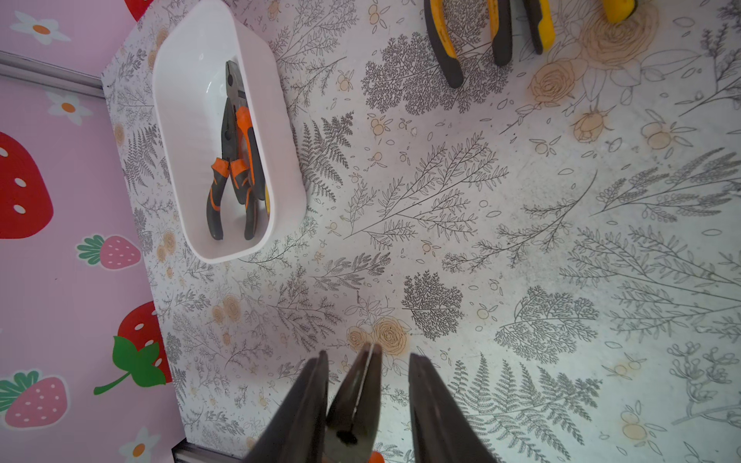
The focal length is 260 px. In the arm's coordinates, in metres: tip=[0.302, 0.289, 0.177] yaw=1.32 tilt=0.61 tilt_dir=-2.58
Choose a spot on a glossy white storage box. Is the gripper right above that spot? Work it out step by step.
Glossy white storage box: at (209, 39)
Where the gripper would land: (366, 374)
Error right in the image ≈ -0.274 m
Error up in the image ≈ 0.248 m
Image right, in the arm's axes = (cos(yaw), sin(yaw)) = (cos(1.32), sin(1.32)) = (0.248, 0.969)
Image up, in the arm's axes = (-sin(yaw), cos(yaw)) = (-0.969, 0.248)
Move = error right · image right + error up · image up = -0.274 · (0.248, 0.969) + 0.248 · (-0.969, 0.248) = (-0.308, -0.204) m
New position = tip + move = (0.302, 0.289) + (-0.308, -0.204) = (-0.006, 0.085) m
Distance to move = √((-0.308)² + (-0.204)²) = 0.369 m
Lined up (within 0.02 m)? 0.369 ≥ 0.02, so no
